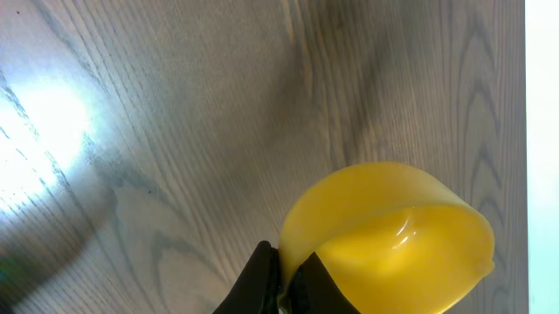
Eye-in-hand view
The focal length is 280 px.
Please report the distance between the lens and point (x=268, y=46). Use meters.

0.289

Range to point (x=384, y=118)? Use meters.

0.363

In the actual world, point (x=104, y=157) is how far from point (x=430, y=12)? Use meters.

0.398

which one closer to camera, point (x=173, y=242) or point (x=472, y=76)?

point (x=173, y=242)

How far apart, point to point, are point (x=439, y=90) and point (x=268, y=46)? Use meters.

0.247

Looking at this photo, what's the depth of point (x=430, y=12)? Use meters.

0.343

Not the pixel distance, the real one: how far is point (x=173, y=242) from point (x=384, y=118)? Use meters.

0.295

